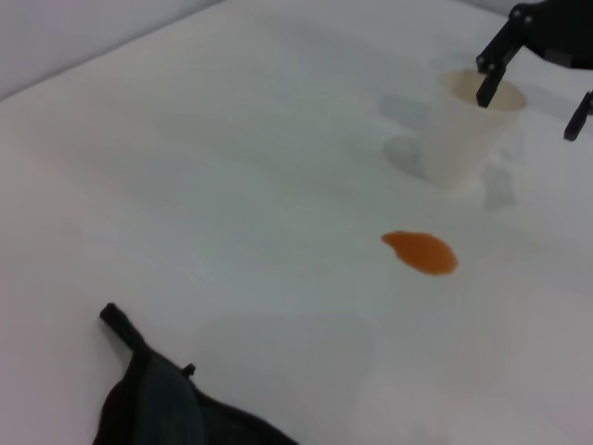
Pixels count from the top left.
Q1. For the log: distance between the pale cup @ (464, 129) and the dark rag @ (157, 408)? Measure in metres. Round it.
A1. 0.30m

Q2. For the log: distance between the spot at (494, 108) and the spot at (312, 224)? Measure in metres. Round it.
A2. 0.17m

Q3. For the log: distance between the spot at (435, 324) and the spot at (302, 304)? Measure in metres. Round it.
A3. 0.08m

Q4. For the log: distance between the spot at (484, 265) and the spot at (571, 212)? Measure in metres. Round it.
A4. 0.13m

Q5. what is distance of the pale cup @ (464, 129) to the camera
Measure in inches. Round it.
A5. 17in

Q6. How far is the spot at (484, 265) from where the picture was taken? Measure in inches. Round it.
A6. 16in

